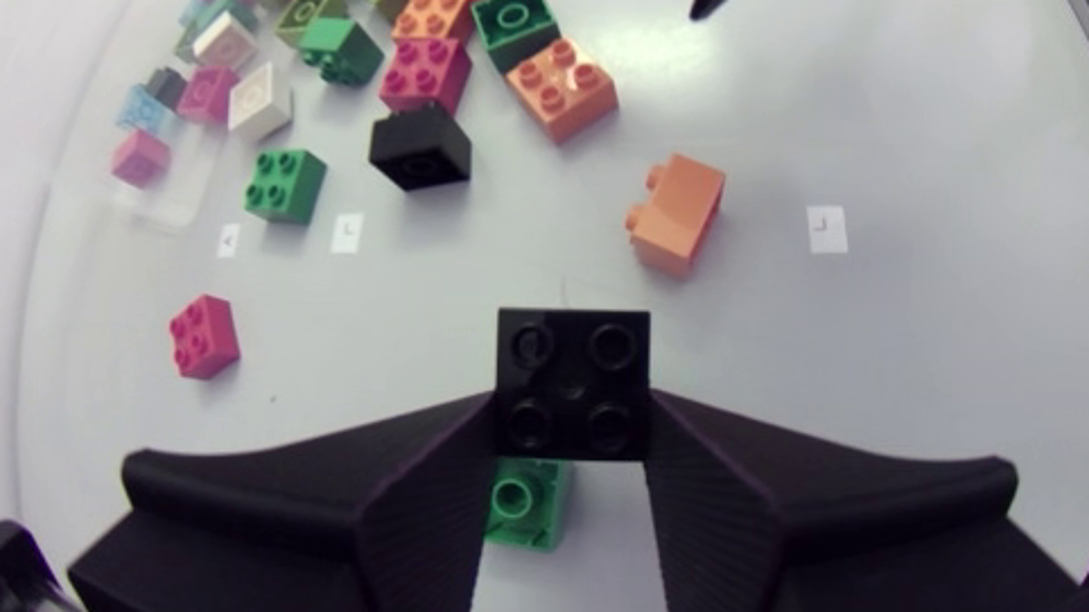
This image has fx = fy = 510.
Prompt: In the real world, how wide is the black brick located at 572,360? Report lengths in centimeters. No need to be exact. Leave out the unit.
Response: 3

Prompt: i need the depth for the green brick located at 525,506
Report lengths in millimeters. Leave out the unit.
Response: 152

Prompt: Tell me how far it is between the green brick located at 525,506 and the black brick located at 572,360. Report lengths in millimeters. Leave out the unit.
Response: 74

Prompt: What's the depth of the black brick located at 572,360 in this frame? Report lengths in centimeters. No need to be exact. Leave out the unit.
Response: 11

